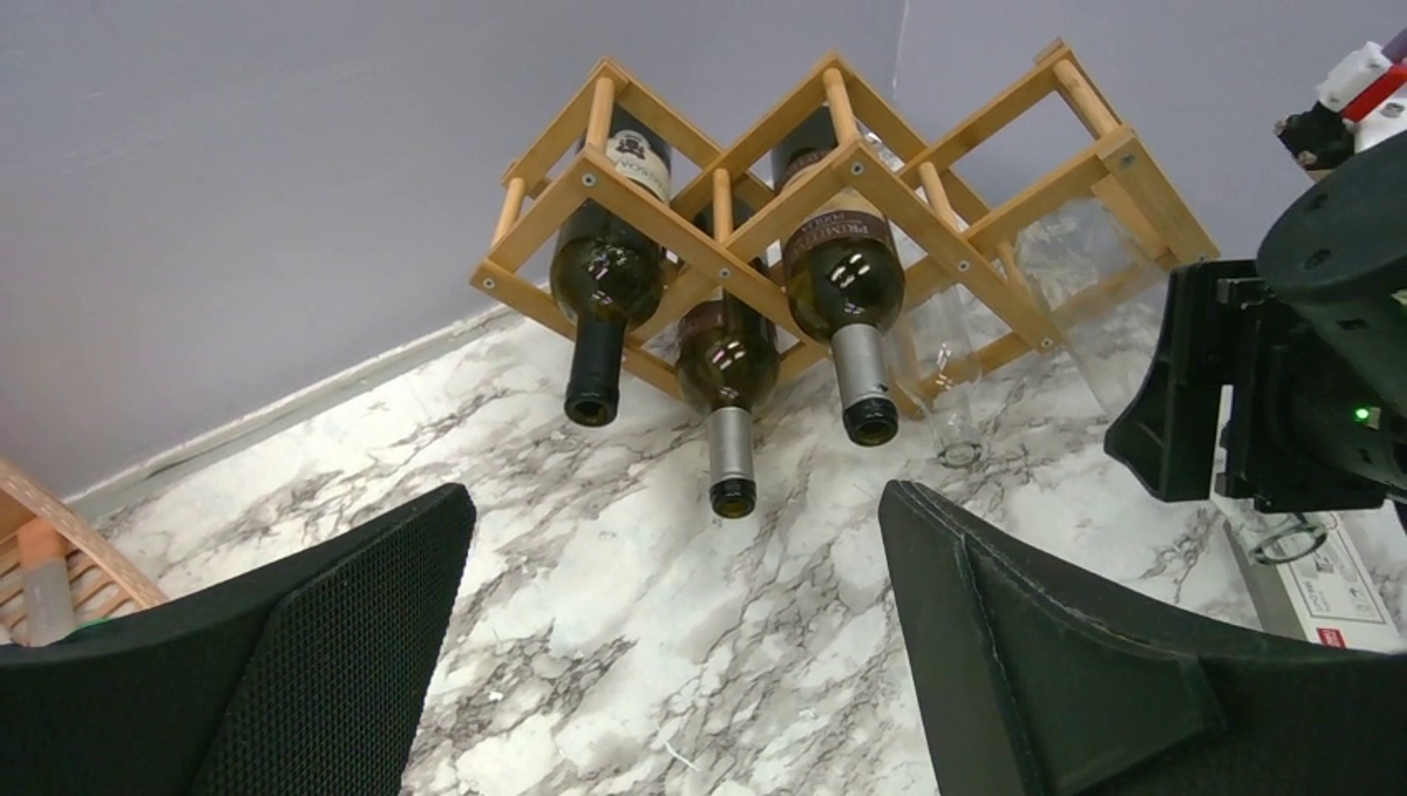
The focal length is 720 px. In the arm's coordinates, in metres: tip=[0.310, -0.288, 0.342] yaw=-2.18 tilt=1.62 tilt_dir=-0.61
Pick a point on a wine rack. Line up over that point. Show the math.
Wine rack: pixel (1115, 174)
Going straight down, the gripper lands: below the picture
Offset right in the picture ≈ 0.241 m
Offset up in the picture ≈ 0.282 m
Picture right, in the arm's axes = (cos(yaw), sin(yaw)) = (cos(-2.18), sin(-2.18)) = (-0.572, -0.820)
Picture up, in the arm's axes = (-sin(yaw), cos(yaw)) = (0.820, -0.572)
Move = offset right × picture right + offset up × picture up = 0.241 × (-0.572, -0.820) + 0.282 × (0.820, -0.572) = (0.093, -0.359) m
Target = tip + move = (0.310, -0.288) + (0.093, -0.359) = (0.403, -0.647) m
Length of the move = √(0.093² + (-0.359)²) = 0.371 m
Lined up to begin with (within 0.02 m)? 0.371 ≥ 0.02, so no
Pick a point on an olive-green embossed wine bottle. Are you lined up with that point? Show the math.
Olive-green embossed wine bottle: pixel (608, 274)
Going straight down, the gripper lands: below the picture
Offset right in the picture ≈ -0.054 m
Offset up in the picture ≈ 0.272 m
Picture right, in the arm's axes = (cos(yaw), sin(yaw)) = (cos(-2.18), sin(-2.18)) = (-0.572, -0.820)
Picture up, in the arm's axes = (-sin(yaw), cos(yaw)) = (0.820, -0.572)
Move = offset right × picture right + offset up × picture up = -0.054 × (-0.572, -0.820) + 0.272 × (0.820, -0.572) = (0.254, -0.111) m
Target = tip + move = (0.310, -0.288) + (0.254, -0.111) = (0.564, -0.399) m
Length of the move = √(0.254² + (-0.111)²) = 0.277 m
Lined up (within 0.02 m)? 0.277 ≥ 0.02, so no
